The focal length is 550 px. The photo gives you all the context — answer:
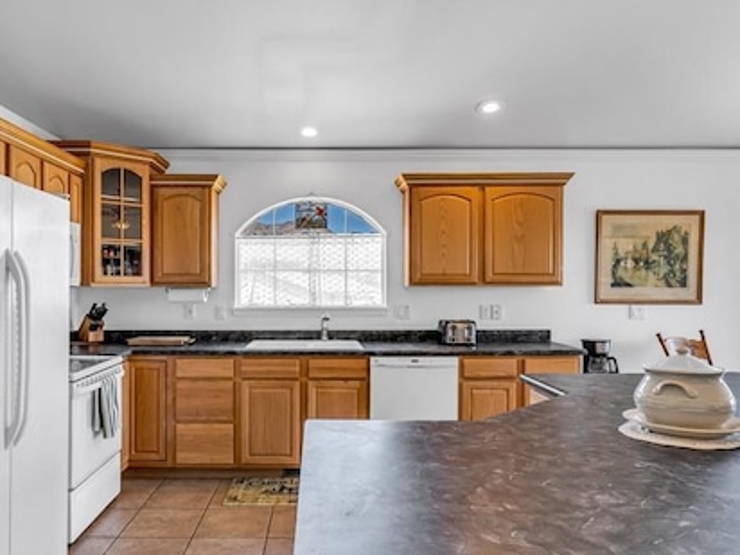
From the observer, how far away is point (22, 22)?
2.70 meters

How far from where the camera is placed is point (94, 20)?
276cm

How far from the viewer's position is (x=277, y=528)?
116 inches

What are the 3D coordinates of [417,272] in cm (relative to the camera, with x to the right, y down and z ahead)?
(34, -4, 419)

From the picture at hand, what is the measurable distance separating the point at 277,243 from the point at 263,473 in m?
1.77

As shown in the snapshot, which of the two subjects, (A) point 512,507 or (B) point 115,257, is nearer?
(A) point 512,507

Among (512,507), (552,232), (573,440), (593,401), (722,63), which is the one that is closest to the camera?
(512,507)

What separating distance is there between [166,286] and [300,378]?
1.29 meters

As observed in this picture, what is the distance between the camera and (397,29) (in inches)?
119

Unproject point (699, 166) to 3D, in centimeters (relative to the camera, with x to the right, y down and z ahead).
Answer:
(257, -88, 467)

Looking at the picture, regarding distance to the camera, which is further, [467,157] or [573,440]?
[467,157]

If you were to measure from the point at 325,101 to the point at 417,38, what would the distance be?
804 millimetres

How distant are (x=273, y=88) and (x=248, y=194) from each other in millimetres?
1071

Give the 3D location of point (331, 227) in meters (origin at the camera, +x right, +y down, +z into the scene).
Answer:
(-0.33, -0.41, 4.46)

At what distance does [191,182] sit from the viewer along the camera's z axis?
3960 millimetres

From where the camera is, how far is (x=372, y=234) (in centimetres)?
448

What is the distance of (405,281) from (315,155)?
1229 mm

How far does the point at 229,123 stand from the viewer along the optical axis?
12.7ft

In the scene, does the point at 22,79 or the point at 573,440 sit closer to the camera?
the point at 573,440

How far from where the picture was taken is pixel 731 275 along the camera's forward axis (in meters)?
4.69

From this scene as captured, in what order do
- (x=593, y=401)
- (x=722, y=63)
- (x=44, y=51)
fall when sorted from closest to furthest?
(x=593, y=401) < (x=44, y=51) < (x=722, y=63)

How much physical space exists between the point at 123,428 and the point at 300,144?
2.45 m

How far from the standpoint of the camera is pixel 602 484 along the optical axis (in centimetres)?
114
